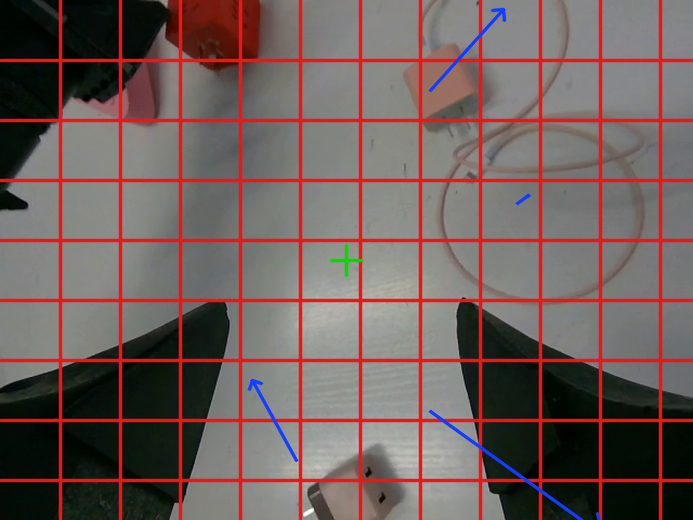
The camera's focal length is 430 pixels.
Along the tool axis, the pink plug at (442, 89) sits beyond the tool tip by 0.190 m.
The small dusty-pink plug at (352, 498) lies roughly 0.192 m from the fingertips.
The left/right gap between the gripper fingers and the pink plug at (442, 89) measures 0.063 m to the right.
